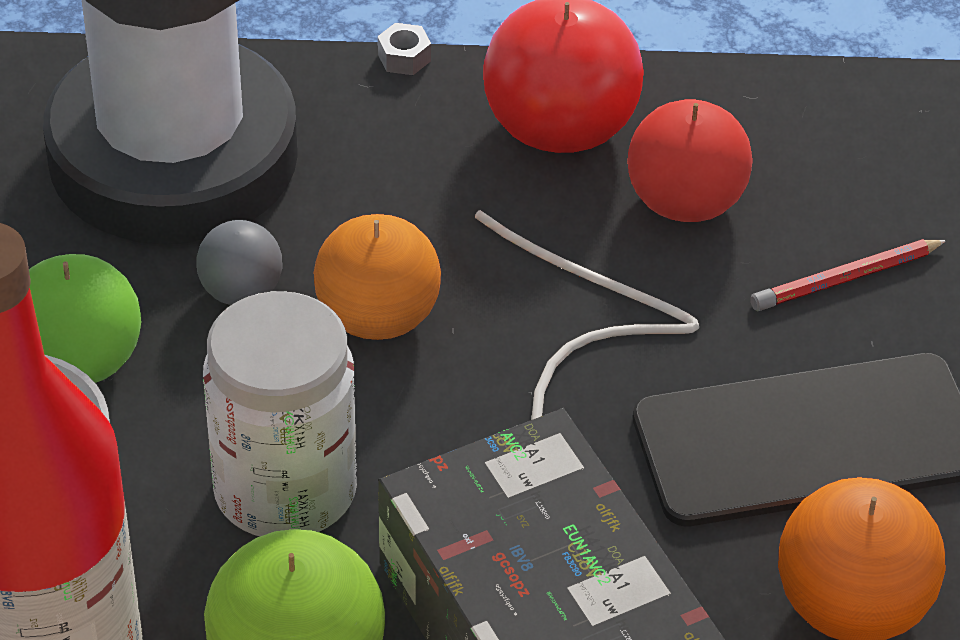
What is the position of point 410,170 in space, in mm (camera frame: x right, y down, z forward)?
(-37, -79, 1398)

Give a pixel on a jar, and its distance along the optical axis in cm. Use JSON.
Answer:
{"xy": [280, 413], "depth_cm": 116.5}

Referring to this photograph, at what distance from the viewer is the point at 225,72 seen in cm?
132.7

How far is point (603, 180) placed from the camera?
1.396 meters

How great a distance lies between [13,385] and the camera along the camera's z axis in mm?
971

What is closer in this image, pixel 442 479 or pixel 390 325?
pixel 442 479

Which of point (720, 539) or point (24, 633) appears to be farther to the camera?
point (720, 539)

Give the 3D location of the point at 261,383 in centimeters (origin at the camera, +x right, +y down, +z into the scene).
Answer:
(-9.5, 2.8, 115.6)

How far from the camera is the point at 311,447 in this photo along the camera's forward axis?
3.877 ft

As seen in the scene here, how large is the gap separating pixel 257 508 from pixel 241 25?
1510 millimetres

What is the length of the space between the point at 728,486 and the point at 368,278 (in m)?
0.199

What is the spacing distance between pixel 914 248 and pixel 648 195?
0.139 meters

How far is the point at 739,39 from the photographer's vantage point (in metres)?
2.665

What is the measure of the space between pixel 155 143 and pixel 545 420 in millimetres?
274

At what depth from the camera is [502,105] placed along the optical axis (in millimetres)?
1373

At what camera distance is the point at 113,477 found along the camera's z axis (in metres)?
1.022

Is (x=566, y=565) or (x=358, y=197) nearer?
(x=566, y=565)

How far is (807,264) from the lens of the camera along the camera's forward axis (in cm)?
135.8
